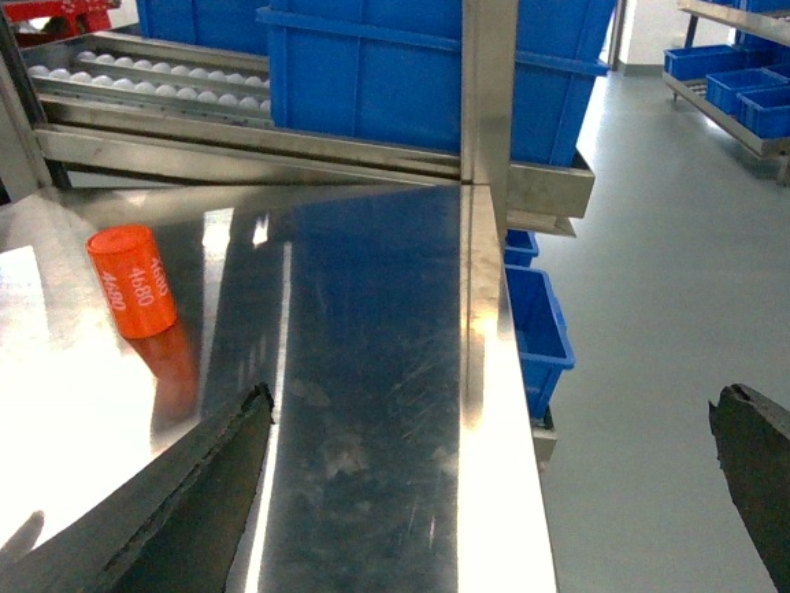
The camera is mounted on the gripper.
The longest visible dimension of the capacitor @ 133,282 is 92 millimeters.
